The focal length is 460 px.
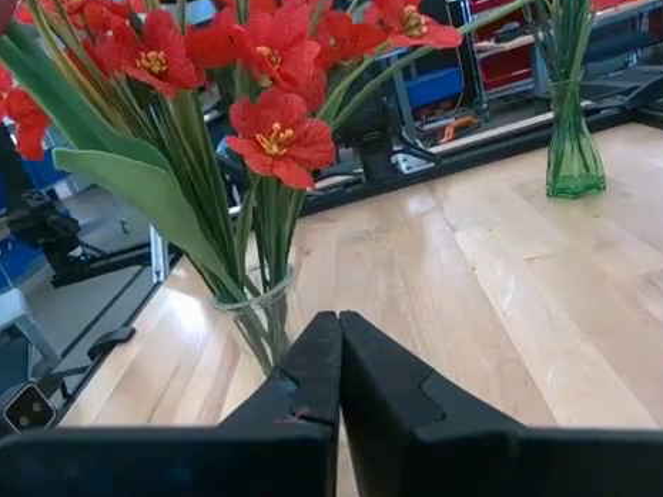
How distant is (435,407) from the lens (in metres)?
0.064

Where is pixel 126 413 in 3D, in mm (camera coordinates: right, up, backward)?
(-189, -152, -407)

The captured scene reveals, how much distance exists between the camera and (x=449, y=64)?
3.630 metres

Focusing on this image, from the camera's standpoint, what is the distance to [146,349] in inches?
20.02

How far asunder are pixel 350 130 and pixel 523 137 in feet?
0.884

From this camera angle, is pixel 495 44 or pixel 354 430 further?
pixel 495 44

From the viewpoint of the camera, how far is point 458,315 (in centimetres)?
40.1

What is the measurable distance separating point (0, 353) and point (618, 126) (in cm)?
177.0

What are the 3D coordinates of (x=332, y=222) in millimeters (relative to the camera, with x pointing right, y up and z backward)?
(0, 39, -700)

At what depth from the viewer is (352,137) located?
2.366 ft

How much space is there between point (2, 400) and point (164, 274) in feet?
1.107

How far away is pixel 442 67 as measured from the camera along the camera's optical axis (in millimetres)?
3642

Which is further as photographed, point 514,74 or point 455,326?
point 514,74

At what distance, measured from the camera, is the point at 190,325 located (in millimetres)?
530

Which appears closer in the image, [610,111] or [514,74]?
[610,111]

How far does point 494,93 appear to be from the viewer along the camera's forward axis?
11.935 feet
